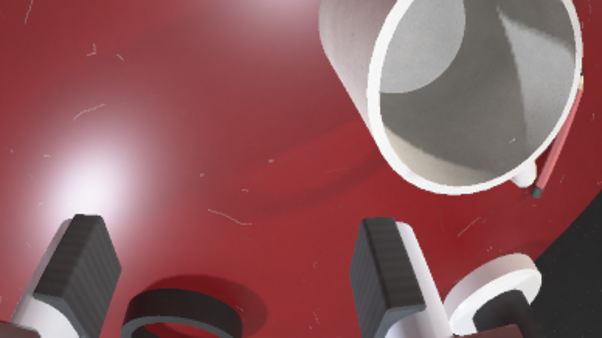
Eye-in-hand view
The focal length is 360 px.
The lateral correction needed for the mug @ (453, 58) is to the right.
Distance from the claw tips to the roll of tape @ (190, 313) is estimated at 16 cm.
Measured at the fingertips, my distance to the spot at (90, 101) is 12 cm.
In the camera picture, the jaws need to travel toward the mug @ (453, 58) by going up.
